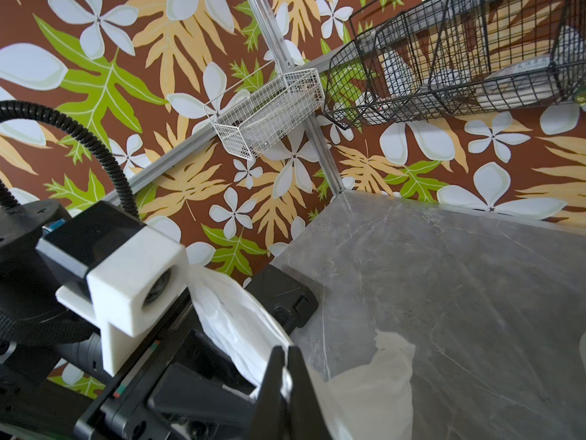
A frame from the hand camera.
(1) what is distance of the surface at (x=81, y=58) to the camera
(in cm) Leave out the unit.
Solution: 48.9
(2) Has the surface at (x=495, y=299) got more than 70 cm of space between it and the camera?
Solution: no
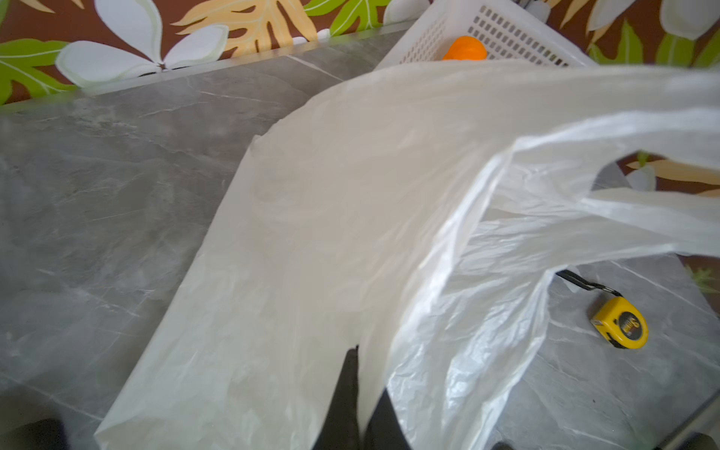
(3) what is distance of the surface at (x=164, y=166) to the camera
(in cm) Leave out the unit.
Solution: 34.2
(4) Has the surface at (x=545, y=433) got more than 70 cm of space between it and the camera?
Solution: no
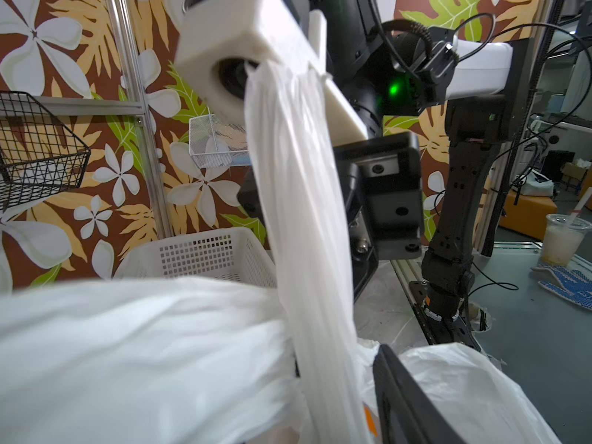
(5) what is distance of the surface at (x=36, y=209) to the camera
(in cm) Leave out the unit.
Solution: 49.1
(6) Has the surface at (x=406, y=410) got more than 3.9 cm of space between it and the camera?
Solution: yes
